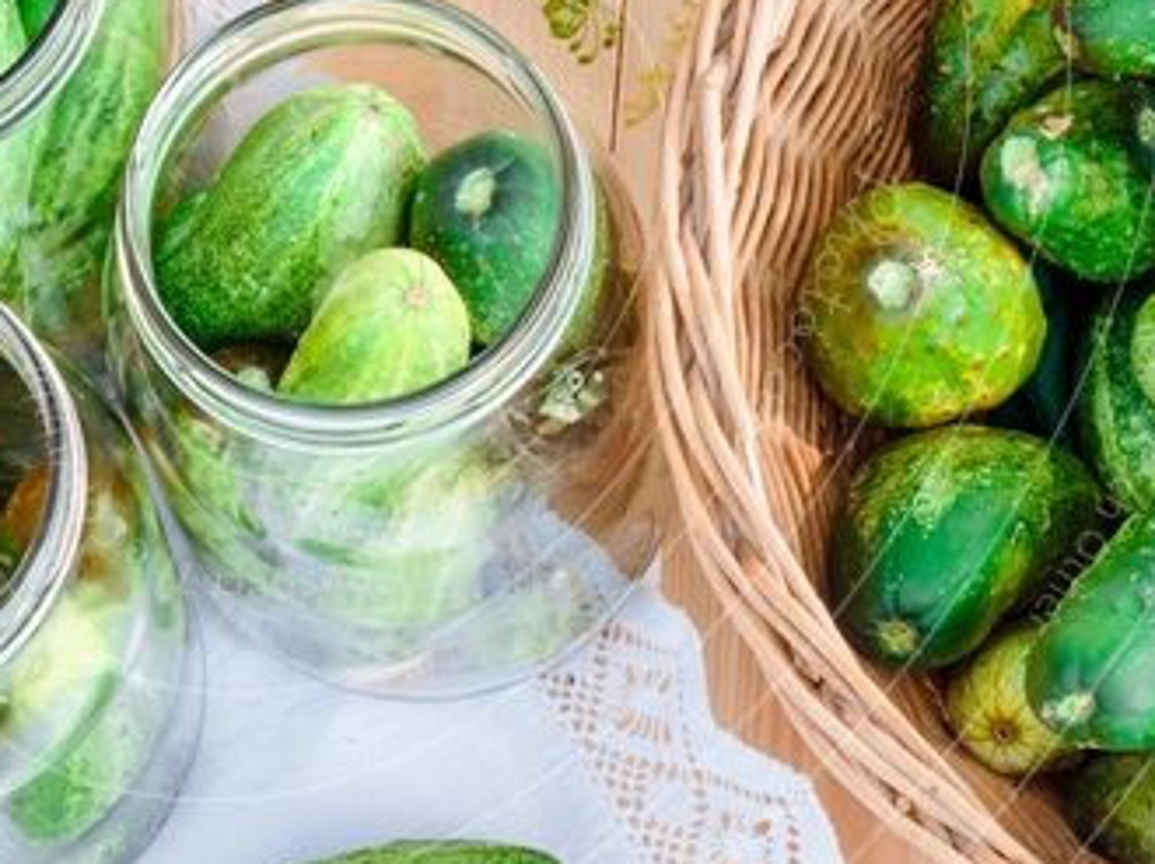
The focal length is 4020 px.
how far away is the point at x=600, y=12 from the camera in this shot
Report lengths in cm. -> 85 centimeters
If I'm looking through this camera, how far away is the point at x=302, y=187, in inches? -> 28 inches
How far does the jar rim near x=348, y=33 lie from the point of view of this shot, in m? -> 0.74 meters
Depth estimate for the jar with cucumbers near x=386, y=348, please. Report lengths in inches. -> 27 inches
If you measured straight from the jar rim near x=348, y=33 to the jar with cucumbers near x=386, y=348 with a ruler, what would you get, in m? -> 0.07 meters
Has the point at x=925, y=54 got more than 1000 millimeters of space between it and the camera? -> no
